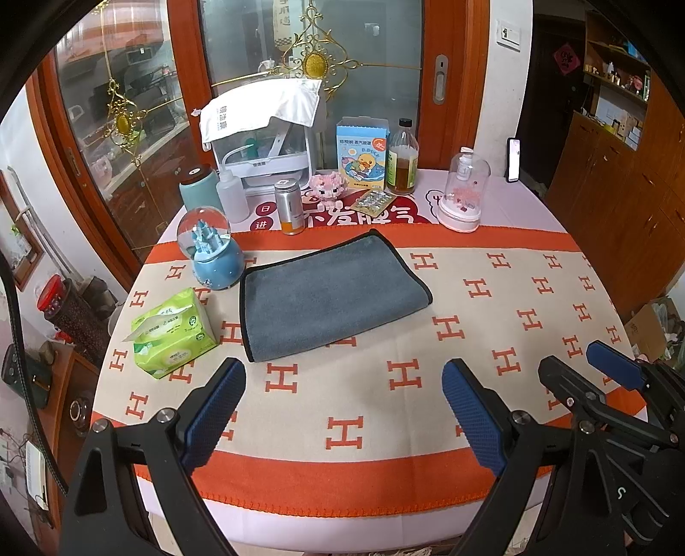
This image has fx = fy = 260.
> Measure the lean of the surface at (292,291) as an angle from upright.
89 deg
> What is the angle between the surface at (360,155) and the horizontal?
90 deg
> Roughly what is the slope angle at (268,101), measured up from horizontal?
41 deg
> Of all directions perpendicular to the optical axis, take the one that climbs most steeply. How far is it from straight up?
49 deg
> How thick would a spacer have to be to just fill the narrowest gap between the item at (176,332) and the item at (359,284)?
4.2 centimetres
